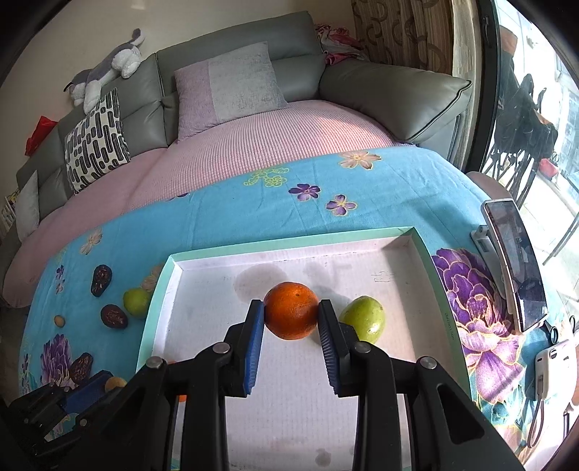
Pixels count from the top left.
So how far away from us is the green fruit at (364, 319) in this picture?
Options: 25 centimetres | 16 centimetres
16 centimetres
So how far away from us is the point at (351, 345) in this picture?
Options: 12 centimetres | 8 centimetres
8 centimetres
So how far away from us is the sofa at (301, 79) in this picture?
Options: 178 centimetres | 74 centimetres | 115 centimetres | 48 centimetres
74 centimetres
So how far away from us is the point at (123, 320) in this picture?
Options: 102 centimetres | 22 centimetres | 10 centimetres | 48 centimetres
22 centimetres
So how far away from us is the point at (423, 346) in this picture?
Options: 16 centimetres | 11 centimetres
16 centimetres
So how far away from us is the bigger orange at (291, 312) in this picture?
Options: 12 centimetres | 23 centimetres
12 centimetres
